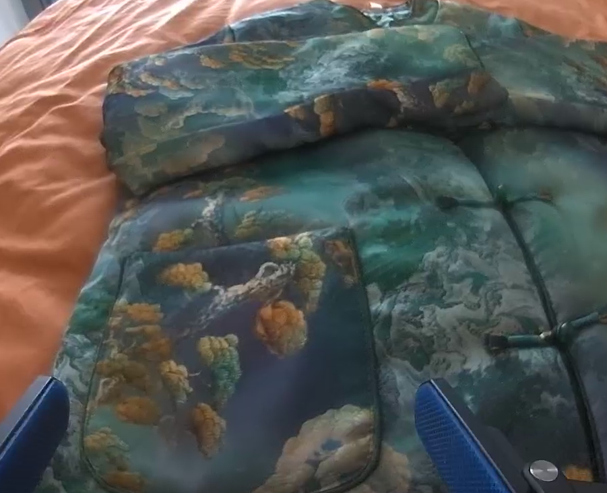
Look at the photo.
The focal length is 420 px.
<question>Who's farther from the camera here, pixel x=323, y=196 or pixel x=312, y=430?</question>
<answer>pixel x=323, y=196</answer>
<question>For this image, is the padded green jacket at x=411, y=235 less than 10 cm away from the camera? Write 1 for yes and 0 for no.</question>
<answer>0</answer>
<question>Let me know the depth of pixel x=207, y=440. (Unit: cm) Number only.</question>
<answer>16.5</answer>
